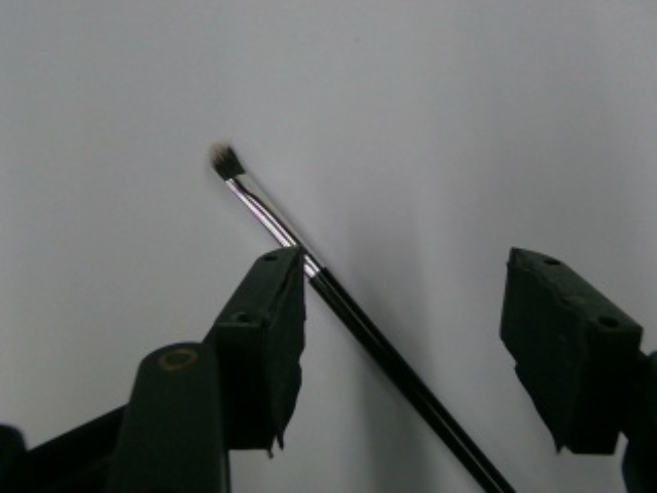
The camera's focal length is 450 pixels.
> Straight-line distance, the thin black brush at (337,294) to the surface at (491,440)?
66 millimeters.
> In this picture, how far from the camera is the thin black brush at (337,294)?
142 millimeters.
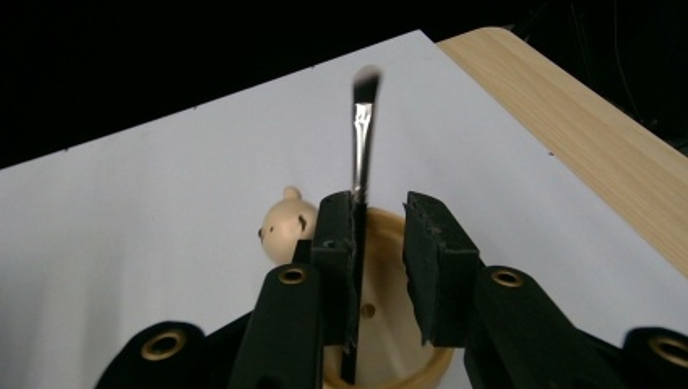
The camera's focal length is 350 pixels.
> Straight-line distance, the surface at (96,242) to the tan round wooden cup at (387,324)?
226 millimeters.
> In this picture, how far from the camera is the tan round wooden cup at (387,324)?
190 millimeters.
